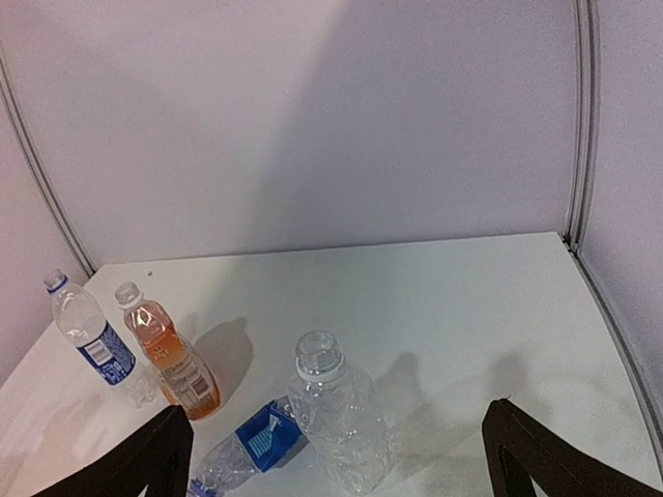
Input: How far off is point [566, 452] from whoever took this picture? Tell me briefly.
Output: The distance between the lens and point [566, 452] is 6 cm.
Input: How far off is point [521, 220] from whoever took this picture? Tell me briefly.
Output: The distance between the lens and point [521, 220] is 58 cm.
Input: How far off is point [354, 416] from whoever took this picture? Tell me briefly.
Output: The distance between the lens and point [354, 416] is 22 cm.
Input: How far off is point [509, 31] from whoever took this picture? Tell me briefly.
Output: The distance between the lens and point [509, 31] is 41 cm.
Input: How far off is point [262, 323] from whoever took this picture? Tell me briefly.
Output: The distance between the lens and point [262, 323] is 54 cm.
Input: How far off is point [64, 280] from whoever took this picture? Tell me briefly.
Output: The distance between the lens and point [64, 280] is 33 cm.
